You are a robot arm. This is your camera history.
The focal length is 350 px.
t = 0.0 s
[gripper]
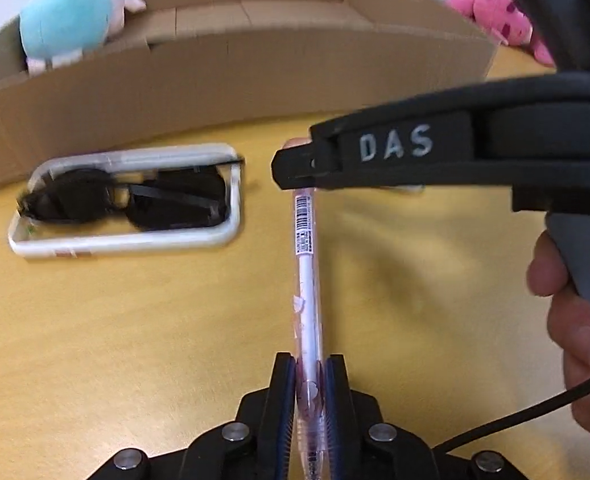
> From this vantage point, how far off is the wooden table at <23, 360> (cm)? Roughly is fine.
13
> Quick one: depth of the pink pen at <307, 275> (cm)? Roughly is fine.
13
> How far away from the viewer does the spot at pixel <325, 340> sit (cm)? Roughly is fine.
15
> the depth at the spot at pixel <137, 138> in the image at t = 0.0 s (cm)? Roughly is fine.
22
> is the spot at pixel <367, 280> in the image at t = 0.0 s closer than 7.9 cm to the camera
no
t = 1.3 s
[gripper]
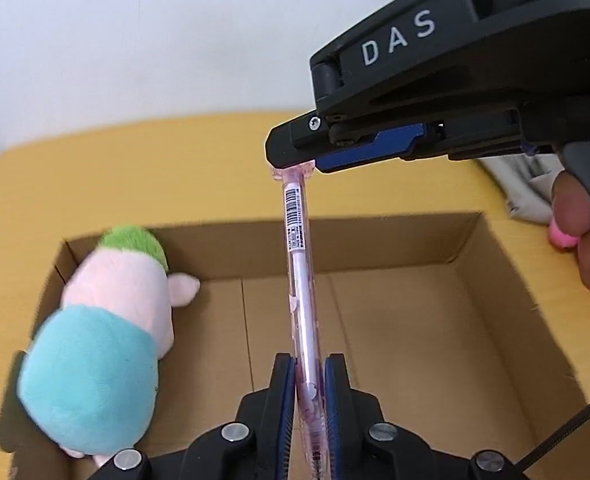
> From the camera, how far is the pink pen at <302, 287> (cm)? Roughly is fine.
13
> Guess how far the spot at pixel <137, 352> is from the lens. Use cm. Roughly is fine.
23
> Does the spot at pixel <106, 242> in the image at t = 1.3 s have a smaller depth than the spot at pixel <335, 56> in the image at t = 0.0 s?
no
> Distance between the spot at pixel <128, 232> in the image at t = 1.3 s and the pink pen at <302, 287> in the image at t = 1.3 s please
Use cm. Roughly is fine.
21
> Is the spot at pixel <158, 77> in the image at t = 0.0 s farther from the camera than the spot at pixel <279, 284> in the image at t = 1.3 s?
no
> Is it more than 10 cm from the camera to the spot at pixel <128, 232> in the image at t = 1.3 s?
yes
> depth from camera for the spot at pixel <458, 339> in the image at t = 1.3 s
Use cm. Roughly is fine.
34
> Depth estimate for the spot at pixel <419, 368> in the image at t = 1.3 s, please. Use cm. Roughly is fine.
31
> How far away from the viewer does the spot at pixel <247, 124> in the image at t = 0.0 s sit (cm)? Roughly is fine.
24
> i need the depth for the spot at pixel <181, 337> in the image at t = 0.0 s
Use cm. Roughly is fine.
15
